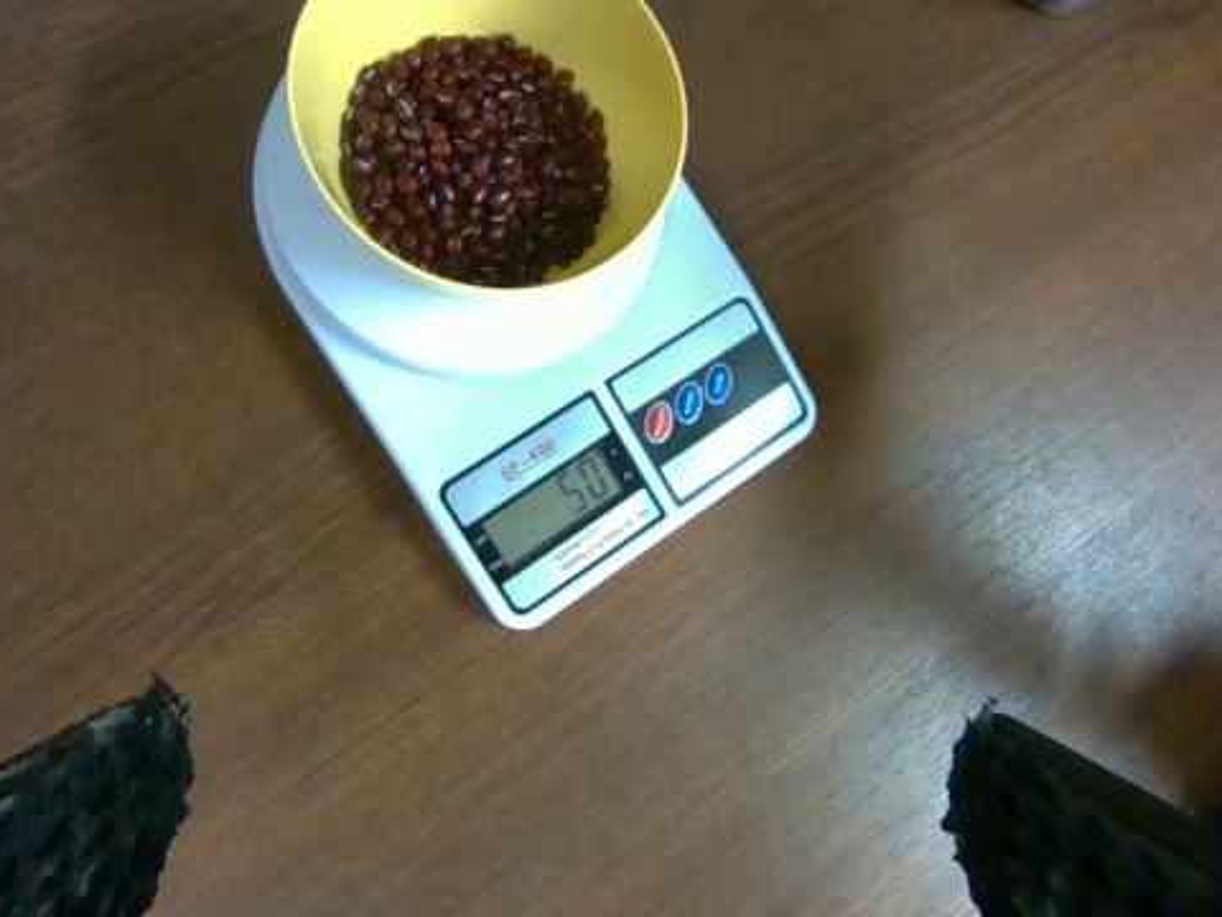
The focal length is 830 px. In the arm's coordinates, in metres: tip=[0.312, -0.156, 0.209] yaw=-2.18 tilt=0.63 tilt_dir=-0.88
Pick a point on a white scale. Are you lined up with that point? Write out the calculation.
White scale: at (568, 457)
Where the gripper would land, going straight down: (467, 633)
Offset right in the picture ≈ 0.033 m
Offset up in the picture ≈ 0.065 m
Picture right, in the arm's axes = (cos(yaw), sin(yaw)) = (cos(-2.18), sin(-2.18)) = (-0.572, -0.820)
Picture up, in the arm's axes = (-sin(yaw), cos(yaw)) = (0.820, -0.572)
Move = offset right · picture right + offset up · picture up = 0.033 · (-0.572, -0.820) + 0.065 · (0.820, -0.572) = (0.034, -0.064) m
Goal = tip + move = (0.312, -0.156) + (0.034, -0.064) = (0.346, -0.220) m
Distance to move = √(0.034² + (-0.064)²) = 0.072 m
Lined up (within 0.02 m)? 0.072 ≥ 0.02, so no
